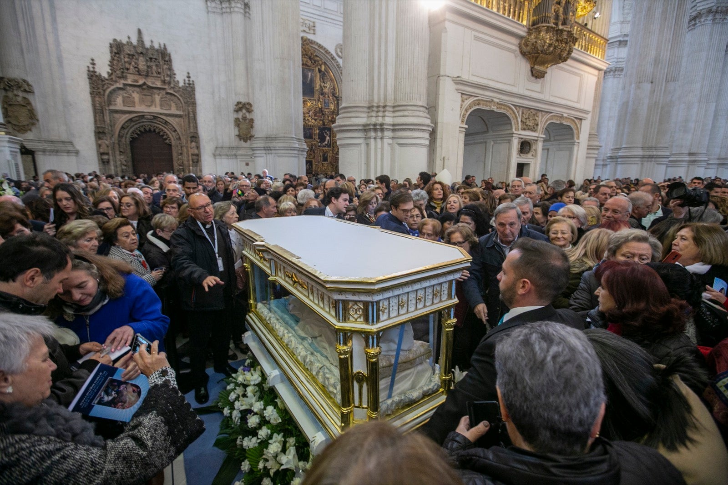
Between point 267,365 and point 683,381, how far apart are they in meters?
2.34

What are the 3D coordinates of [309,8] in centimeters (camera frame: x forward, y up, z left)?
(1656, 1170, 272)

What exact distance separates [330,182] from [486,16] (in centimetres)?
674

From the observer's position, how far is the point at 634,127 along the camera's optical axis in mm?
14406

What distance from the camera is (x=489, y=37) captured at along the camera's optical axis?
9180 mm

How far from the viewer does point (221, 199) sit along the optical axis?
21.8 feet

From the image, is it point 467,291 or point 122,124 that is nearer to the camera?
point 467,291

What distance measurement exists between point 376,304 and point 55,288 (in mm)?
1518

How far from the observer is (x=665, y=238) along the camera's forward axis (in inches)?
93.9

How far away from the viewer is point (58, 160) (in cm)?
1169

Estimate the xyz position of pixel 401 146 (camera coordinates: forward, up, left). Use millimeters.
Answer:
(7957, 2307, -913)

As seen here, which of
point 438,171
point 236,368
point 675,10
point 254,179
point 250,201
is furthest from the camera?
point 675,10

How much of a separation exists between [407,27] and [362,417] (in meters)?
8.23

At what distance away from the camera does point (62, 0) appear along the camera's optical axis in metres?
11.5

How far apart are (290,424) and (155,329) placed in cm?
107

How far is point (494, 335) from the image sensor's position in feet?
4.62

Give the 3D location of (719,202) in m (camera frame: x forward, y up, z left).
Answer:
(4.09, 0.50, -4.40)

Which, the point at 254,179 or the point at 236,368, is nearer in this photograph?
the point at 236,368

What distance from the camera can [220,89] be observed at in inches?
553

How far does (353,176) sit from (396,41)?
321 centimetres

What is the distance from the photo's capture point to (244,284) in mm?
3568

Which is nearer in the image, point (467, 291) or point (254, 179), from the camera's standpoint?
point (467, 291)

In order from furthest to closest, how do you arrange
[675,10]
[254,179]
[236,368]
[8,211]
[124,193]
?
[675,10] → [254,179] → [124,193] → [236,368] → [8,211]
